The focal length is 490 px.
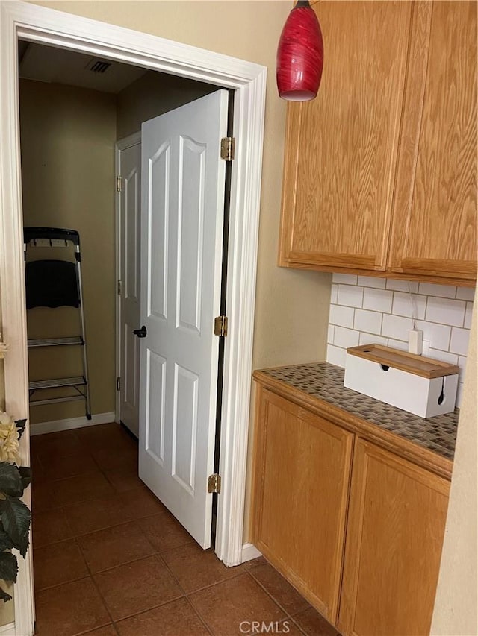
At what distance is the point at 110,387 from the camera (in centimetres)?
383

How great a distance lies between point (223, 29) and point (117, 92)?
1965 mm

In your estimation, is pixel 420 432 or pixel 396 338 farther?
pixel 396 338

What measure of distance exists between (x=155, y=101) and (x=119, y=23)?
141 cm

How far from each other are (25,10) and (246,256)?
3.58 feet

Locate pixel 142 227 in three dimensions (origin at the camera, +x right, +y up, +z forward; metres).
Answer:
(-0.54, 0.50, 2.74)

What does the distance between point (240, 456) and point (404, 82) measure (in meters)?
1.59

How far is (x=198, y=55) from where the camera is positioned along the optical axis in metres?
1.75

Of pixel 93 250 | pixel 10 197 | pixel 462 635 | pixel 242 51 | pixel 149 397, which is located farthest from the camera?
pixel 93 250

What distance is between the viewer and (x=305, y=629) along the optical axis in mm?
1909

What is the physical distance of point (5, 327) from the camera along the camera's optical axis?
1591 millimetres

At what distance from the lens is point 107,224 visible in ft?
12.0

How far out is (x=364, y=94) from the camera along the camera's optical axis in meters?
1.71

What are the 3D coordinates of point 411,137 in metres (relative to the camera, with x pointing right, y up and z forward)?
(0.54, 0.57, 1.55)

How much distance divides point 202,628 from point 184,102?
2.50 m

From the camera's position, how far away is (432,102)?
1479 millimetres

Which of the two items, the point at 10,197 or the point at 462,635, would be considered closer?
the point at 462,635

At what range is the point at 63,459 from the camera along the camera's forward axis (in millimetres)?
3209

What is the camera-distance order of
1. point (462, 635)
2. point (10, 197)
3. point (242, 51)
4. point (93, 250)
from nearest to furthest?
1. point (462, 635)
2. point (10, 197)
3. point (242, 51)
4. point (93, 250)

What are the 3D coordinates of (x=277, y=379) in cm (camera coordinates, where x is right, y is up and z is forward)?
(16, -26, 204)

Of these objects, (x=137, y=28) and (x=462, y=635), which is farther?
(x=137, y=28)

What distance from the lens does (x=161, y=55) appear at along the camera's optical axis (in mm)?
1694

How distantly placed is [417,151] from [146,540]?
82.6 inches
